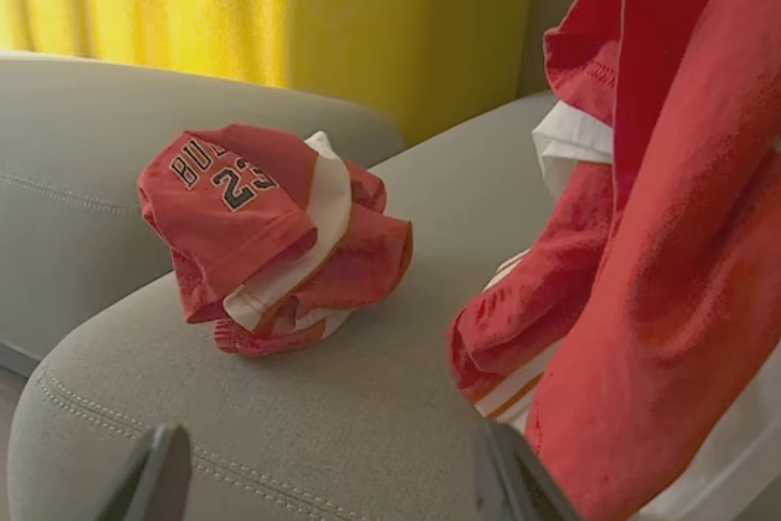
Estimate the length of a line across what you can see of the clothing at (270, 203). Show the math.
Real span ≈ 14.1 cm
Edges: (238, 125), (324, 336)
Span in the image = √((324 - 238)² + (336 - 125)²) = 228 px
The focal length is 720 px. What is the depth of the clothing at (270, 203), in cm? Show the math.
Depth = focal length × real span / span in the image = 720 × 14.1 / 228 = 44.5 cm
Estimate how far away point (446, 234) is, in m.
0.626
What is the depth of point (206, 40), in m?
1.281
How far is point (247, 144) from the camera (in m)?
0.439
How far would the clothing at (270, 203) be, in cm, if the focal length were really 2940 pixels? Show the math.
Depth = focal length × real span / span in the image = 2940 × 14.1 / 228 = 181.8 cm
